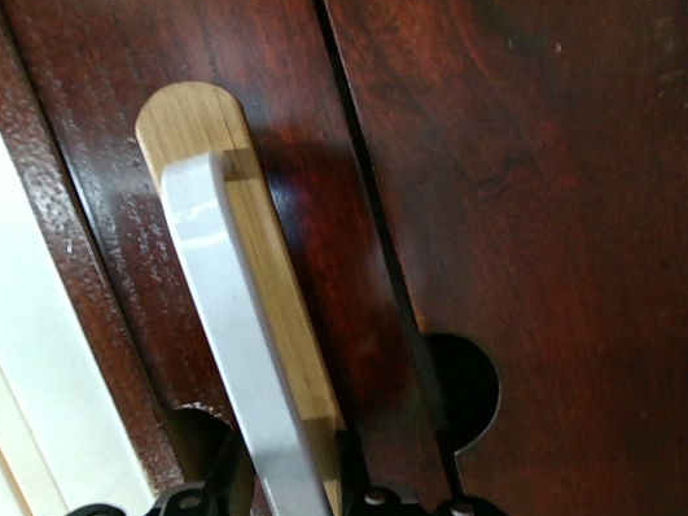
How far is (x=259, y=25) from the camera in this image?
0.445 feet

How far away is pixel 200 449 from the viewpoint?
160mm

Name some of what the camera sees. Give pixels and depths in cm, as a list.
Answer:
- handle (239,316): 11.5 cm

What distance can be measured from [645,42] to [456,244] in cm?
7.5

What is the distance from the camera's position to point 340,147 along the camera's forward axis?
0.467 ft

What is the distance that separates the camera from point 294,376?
5.76 inches

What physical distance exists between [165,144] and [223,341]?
2.31 inches

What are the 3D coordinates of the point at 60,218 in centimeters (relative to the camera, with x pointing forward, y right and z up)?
(14.2, -8.2, 1.1)

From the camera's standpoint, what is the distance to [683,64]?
0.145m

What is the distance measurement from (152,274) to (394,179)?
0.076 m

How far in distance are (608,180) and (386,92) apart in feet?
0.229

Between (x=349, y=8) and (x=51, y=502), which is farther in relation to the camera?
(x=51, y=502)

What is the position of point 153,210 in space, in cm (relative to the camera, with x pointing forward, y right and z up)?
(14.3, -5.5, 1.4)

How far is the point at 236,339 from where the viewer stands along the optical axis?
0.381 ft

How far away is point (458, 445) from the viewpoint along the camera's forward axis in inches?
6.37

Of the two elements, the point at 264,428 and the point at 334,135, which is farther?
the point at 334,135

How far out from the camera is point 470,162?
14.5 cm
